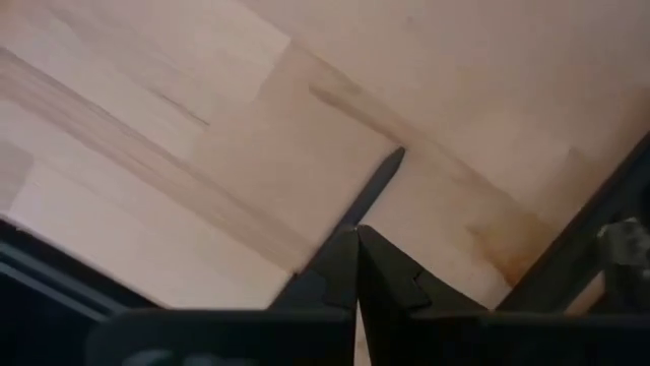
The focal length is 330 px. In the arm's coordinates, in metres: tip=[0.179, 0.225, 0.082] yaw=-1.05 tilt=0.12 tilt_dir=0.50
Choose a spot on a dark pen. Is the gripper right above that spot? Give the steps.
Dark pen: at (375, 185)
Going straight down, the gripper lands at: (341, 175)
Gap right in the image: about 0.021 m
Gap up in the image: about -0.007 m
Image right, in the arm's axes = (cos(yaw), sin(yaw)) = (cos(-1.05), sin(-1.05)) = (0.498, -0.867)
Image up, in the arm's axes = (-sin(yaw), cos(yaw)) = (0.867, 0.498)
Move = gap right * image right + gap up * image up = 0.021 * (0.498, -0.867) + (-0.007) * (0.867, 0.498) = (0.004, -0.022) m
Target = tip + move = (0.179, 0.225) + (0.004, -0.022) = (0.183, 0.203) m
Distance to move = sqrt(0.004^2 + (-0.022)^2) = 0.022 m
Lined up (within 0.02 m)? 0.022 >= 0.02, so no
